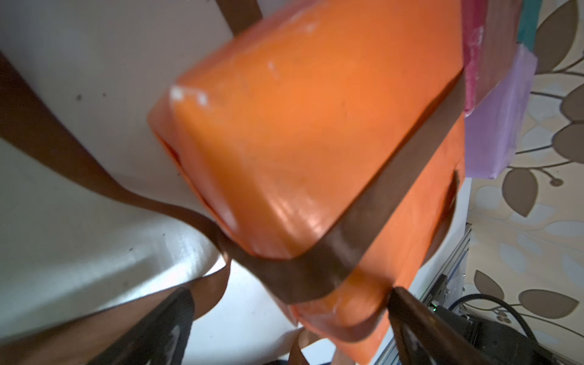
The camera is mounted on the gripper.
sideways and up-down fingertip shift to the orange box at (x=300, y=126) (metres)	right 0.002, then up 0.077
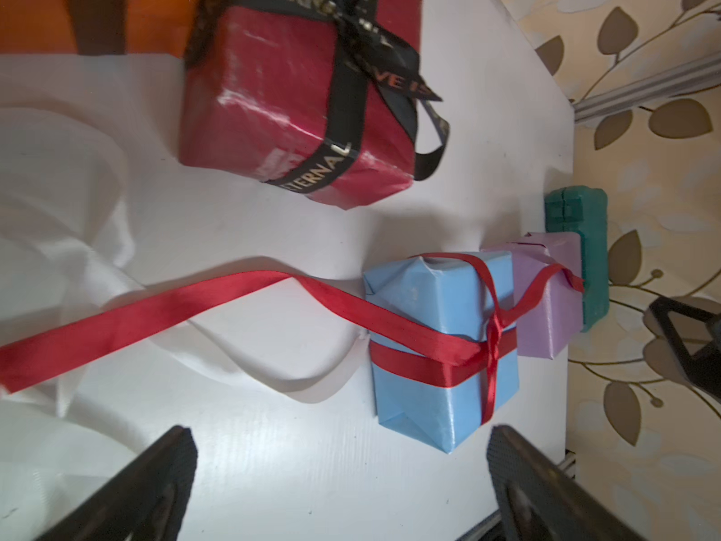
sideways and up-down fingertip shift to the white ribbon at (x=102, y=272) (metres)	left 0.128, then up 0.014
